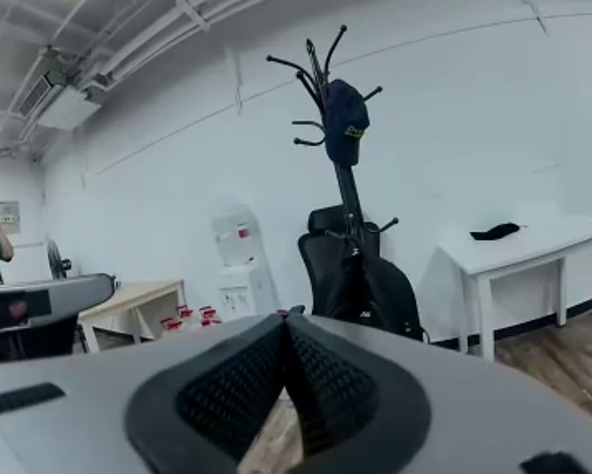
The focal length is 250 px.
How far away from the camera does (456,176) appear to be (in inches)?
55.63

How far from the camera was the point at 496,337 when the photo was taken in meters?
1.444

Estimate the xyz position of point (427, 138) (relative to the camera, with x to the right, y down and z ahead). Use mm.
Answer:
(861, -620, 1439)

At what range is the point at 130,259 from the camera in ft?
8.111

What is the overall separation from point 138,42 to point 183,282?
2.160 metres

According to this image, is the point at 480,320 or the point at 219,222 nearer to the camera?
the point at 480,320

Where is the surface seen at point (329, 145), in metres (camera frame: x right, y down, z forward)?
(0.104, -0.282, 0.733)

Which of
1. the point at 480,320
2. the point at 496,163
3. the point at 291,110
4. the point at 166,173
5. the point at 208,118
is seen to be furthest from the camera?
the point at 166,173

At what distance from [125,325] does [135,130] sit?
2330mm

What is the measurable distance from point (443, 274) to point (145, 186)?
2.728 meters

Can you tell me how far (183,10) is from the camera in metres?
1.263

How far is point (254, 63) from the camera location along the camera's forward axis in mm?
1763

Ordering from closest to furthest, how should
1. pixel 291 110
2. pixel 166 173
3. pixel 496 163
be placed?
pixel 496 163 → pixel 291 110 → pixel 166 173

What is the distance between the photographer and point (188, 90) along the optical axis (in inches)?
78.90

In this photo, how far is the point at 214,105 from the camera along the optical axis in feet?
6.299

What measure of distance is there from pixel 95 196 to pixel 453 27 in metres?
4.114

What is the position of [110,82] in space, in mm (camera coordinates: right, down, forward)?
(-1925, -1525, 1892)

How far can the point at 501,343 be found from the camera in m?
1.399

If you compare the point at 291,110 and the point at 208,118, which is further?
the point at 208,118

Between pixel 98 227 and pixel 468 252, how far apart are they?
12.117ft

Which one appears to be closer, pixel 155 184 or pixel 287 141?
pixel 287 141

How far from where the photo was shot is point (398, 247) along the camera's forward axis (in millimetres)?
1595

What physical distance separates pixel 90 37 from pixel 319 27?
2474mm
